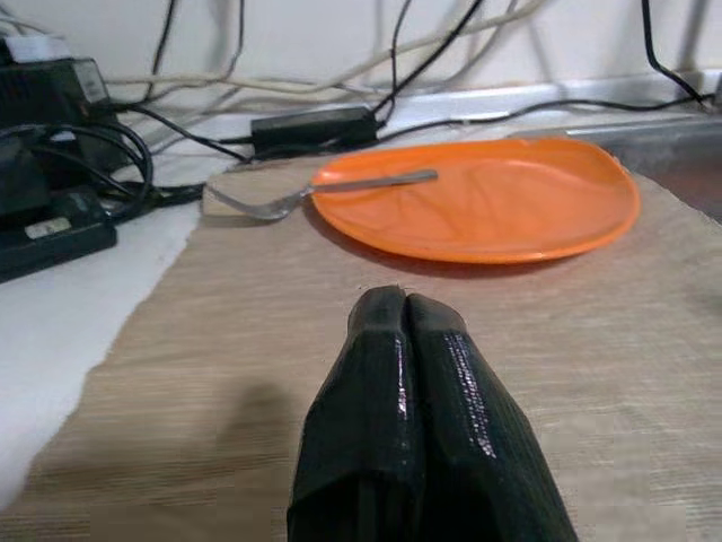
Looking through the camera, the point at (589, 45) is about 20.7 inches away.
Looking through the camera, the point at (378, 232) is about 11.4 inches away.
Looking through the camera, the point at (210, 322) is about 9.0 inches away.
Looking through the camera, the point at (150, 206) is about 14.7 inches away.
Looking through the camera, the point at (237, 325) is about 8.9 inches away.
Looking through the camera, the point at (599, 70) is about 21.3 inches away.
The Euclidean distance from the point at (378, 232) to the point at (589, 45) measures 16.5 inches.
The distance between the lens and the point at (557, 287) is 9.2 inches.
